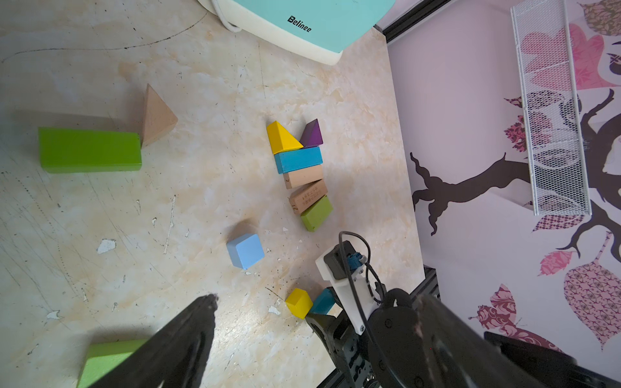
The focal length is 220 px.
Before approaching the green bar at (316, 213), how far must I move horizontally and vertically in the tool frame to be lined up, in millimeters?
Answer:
8 mm right, 116 mm down
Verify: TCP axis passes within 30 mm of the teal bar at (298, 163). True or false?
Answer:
false
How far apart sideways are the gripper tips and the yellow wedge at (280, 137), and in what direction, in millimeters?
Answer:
46 mm left
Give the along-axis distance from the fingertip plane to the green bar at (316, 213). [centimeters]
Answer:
24.5 cm
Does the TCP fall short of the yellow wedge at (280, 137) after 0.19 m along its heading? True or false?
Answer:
true
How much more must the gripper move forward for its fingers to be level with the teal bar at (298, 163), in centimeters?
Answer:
26.6 cm
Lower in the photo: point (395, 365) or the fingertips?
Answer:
point (395, 365)
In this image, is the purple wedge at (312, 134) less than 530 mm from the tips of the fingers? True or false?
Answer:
true
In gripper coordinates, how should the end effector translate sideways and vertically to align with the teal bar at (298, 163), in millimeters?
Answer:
23 mm left, 40 mm down
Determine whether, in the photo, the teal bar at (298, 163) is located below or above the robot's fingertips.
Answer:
above
